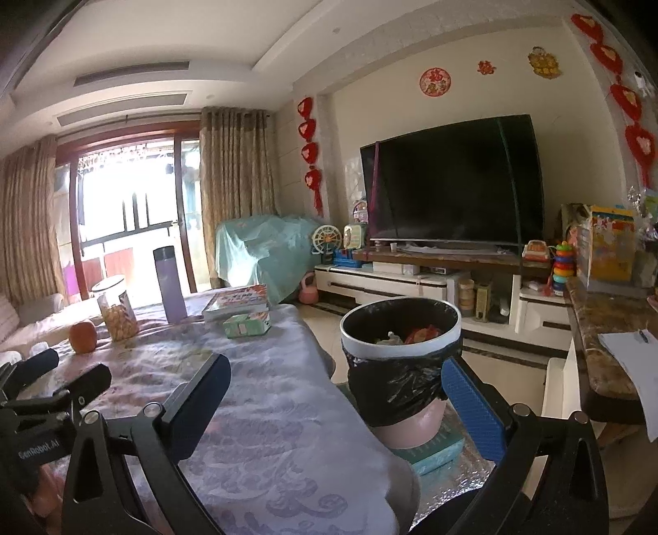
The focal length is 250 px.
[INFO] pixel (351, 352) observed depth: 35.7cm
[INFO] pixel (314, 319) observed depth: 178.7cm
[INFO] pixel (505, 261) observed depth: 101.9cm
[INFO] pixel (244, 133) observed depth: 239.6cm
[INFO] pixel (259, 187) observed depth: 267.4cm
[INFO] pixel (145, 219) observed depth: 286.1cm
